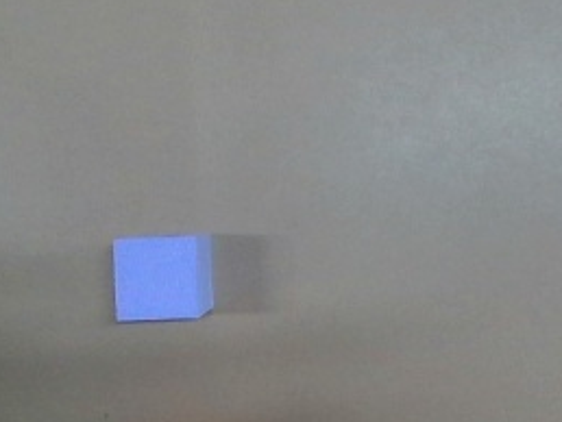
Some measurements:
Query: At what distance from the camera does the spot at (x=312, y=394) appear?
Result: 0.673 m
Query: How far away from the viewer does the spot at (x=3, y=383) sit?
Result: 0.704 m
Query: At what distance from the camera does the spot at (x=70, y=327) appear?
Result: 0.696 m
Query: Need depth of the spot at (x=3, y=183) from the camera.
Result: 0.699 m
